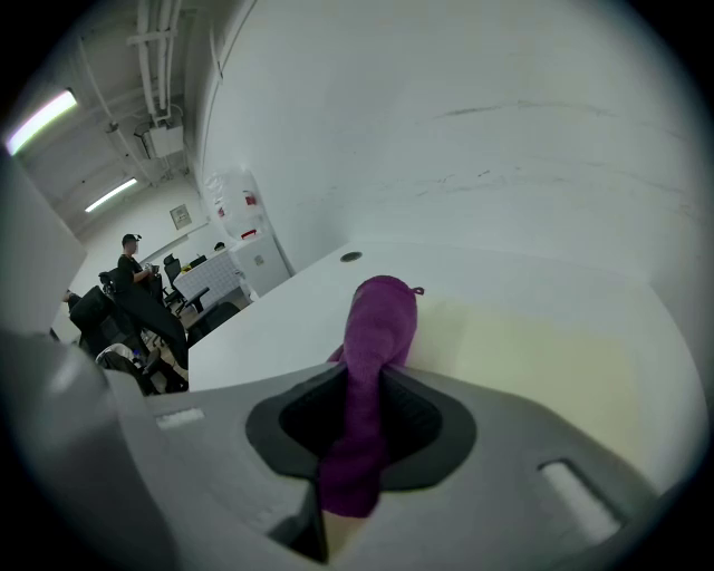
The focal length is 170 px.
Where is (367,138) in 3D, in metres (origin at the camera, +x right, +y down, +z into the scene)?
(0.028, -0.389, 0.379)

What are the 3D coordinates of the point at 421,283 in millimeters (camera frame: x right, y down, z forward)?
(122, 5, 311)

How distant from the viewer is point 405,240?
482 mm

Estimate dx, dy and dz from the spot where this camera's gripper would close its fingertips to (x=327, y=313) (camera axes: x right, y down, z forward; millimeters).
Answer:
(-49, 9, 201)

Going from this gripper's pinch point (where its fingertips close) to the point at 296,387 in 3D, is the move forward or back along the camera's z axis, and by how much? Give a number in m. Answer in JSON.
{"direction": "back", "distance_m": 0.036}

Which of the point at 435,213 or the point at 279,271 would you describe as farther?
the point at 279,271

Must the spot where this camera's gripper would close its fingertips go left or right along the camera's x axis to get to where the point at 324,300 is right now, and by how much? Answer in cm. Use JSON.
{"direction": "left", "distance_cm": 6.3}

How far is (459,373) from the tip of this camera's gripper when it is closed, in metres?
0.14

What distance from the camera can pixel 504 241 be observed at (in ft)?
0.99

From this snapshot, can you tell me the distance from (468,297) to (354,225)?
44.6 centimetres

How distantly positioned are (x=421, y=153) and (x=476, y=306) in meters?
0.35

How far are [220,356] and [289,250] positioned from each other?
0.88 m

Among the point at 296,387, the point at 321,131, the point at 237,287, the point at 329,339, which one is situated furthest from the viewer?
the point at 237,287

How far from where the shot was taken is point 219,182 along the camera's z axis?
80.0 cm

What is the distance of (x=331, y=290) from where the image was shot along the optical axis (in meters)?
0.37

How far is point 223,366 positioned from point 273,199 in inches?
35.93

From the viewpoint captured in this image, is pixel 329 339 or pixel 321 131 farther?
pixel 321 131

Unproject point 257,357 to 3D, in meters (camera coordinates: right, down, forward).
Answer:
(-0.171, 0.131, 0.249)

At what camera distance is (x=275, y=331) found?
0.30 metres

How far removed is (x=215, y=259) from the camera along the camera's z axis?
206.6 centimetres

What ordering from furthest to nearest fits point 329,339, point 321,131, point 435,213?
point 321,131, point 435,213, point 329,339

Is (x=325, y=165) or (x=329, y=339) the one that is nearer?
(x=329, y=339)

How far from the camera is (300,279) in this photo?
461mm

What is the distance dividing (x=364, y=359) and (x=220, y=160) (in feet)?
7.09

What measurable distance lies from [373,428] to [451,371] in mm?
122

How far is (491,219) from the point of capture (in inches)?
11.91

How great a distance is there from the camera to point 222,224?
96.1cm
